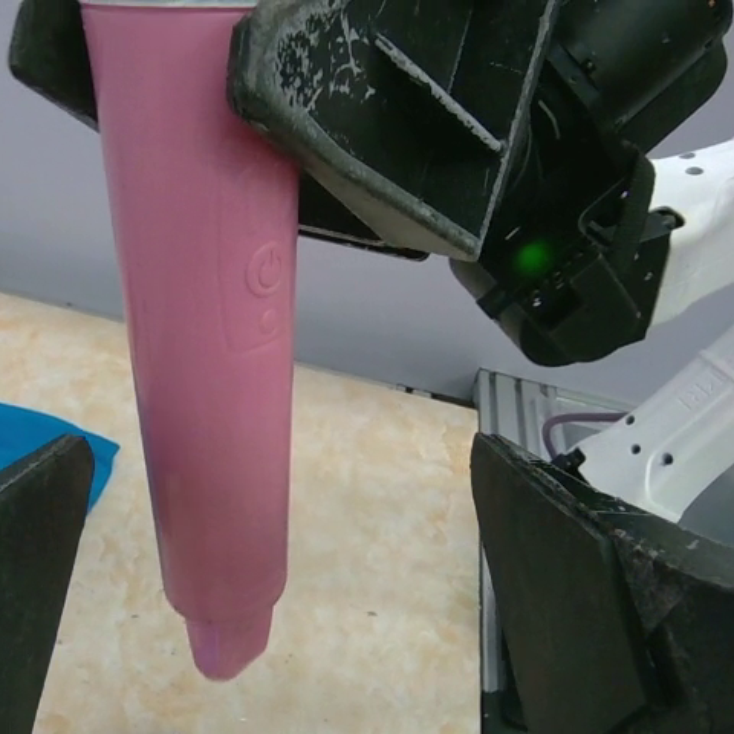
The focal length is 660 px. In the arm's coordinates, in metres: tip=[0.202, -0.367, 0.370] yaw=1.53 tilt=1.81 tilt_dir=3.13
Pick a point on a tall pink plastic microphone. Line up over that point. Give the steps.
Tall pink plastic microphone: at (204, 184)
Going straight down, the gripper lands at: (279, 452)
Gap right in the image ≈ -0.018 m
Gap up in the image ≈ -0.012 m, ignoring height (the point only appears above the landing spot because of the viewpoint)
Image right, in the arm's axes = (cos(yaw), sin(yaw)) = (cos(1.53), sin(1.53)) = (0.041, 0.999)
Image up, in the arm's axes = (-sin(yaw), cos(yaw)) = (-0.999, 0.041)
Move = gap right × image right + gap up × image up = -0.018 × (0.041, 0.999) + (-0.012) × (-0.999, 0.041) = (0.011, -0.018) m
New position = tip + move = (0.202, -0.367) + (0.011, -0.018) = (0.213, -0.385) m
Distance to move = √(0.011² + (-0.018)²) = 0.021 m
Lined up to begin with (within 0.02 m)? 0.021 ≥ 0.02, so no
